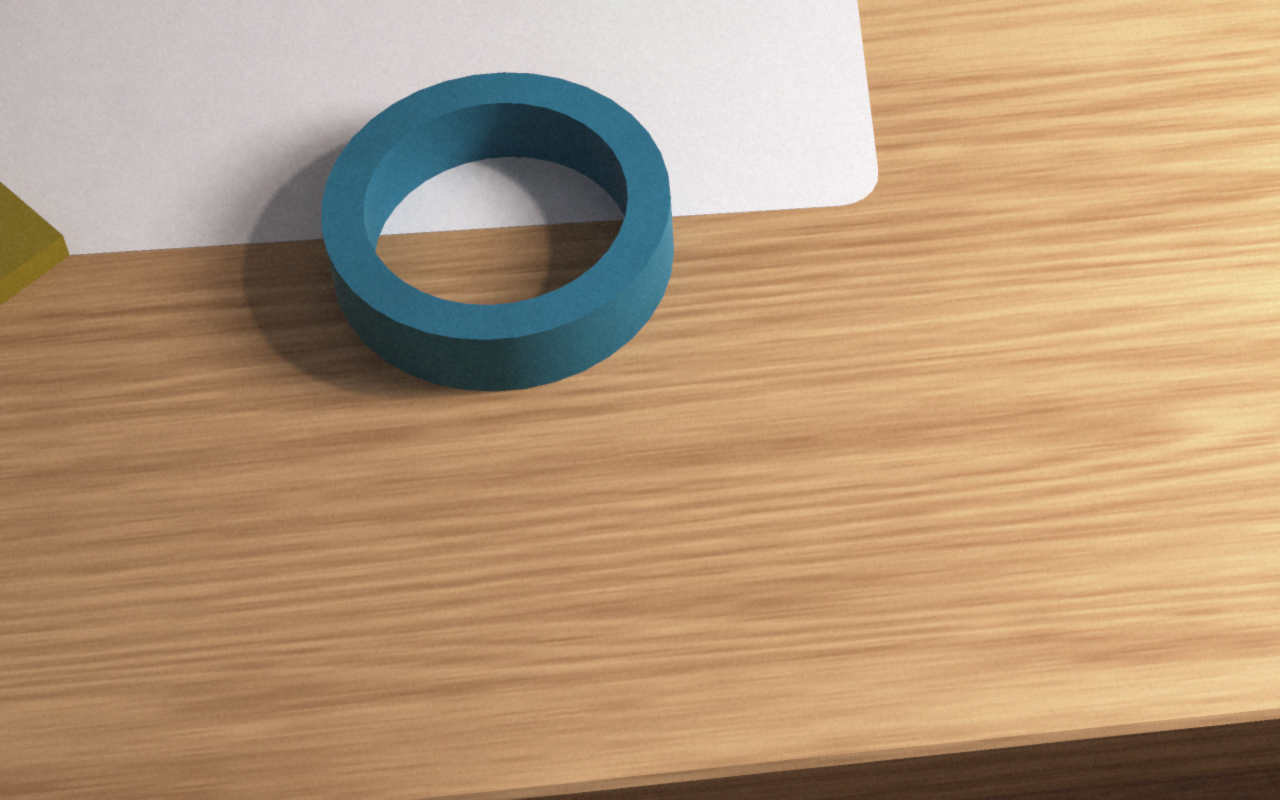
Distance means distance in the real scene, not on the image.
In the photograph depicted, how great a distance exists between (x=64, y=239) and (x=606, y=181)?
0.527 feet

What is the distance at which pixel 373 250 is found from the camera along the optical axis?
78.6 cm

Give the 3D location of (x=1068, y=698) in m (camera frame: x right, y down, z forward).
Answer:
(0.111, 0.077, 0.716)

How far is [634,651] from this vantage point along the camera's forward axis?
73.1 cm

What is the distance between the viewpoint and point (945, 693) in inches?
28.30

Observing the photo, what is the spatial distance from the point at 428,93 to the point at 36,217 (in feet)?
0.40

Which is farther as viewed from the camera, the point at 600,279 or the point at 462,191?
the point at 462,191

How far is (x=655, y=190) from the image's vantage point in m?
0.79

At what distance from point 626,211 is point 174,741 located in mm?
197

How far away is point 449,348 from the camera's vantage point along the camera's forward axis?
0.77m

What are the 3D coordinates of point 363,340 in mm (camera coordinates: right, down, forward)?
(-79, -17, 795)

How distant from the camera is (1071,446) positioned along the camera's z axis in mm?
763

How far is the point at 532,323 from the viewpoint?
0.77m

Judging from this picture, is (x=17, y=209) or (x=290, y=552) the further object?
(x=17, y=209)

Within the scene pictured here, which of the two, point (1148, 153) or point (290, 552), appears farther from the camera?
point (1148, 153)

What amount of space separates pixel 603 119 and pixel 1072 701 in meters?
0.22

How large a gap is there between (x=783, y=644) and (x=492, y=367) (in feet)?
0.38

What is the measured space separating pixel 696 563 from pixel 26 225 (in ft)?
0.75

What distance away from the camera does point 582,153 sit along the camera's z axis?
823 millimetres

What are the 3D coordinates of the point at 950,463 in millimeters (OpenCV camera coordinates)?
(85, 17, 762)

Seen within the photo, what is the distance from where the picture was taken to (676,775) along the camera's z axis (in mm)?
709
